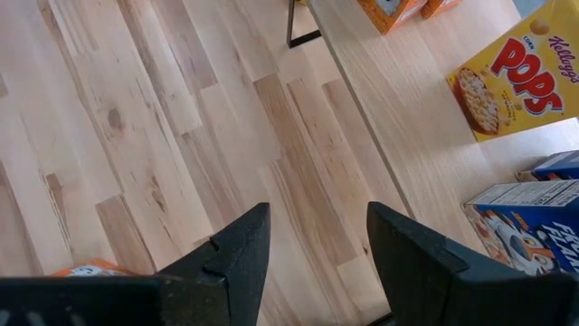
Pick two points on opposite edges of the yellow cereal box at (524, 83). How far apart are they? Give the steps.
Physical span ≈ 7.3 cm
Edge pixels: (510, 30), (536, 125)
Span in pixels = √((536 − 510)² + (125 − 30)²) = 98 px
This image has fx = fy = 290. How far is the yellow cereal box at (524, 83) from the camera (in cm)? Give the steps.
Depth = focal length × physical span / span in pixels = 290 × 7.3 / 98 = 21.6 cm
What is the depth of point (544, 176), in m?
0.252
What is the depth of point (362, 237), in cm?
41.2
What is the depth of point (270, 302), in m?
0.394
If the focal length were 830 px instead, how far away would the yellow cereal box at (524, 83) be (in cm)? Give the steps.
Depth = focal length × physical span / span in pixels = 830 × 7.3 / 98 = 61.8 cm
